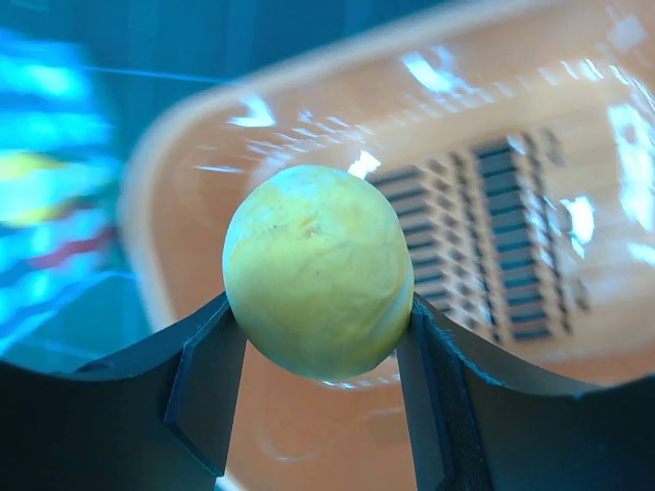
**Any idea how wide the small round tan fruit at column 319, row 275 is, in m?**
0.05 m

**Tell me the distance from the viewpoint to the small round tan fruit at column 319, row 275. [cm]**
10 cm

